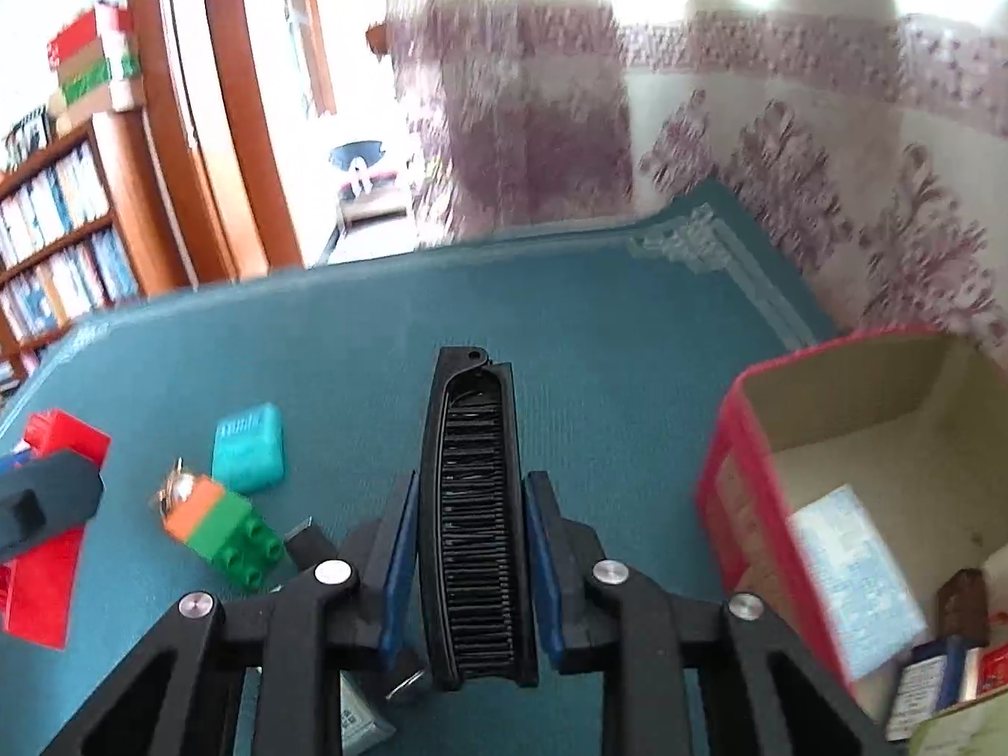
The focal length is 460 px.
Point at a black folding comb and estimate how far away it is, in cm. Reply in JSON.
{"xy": [475, 531], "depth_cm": 10.2}
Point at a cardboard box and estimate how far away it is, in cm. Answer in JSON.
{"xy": [853, 397], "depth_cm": 16.2}
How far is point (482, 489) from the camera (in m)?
0.110
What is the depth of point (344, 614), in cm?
7.0
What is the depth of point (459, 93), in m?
0.346
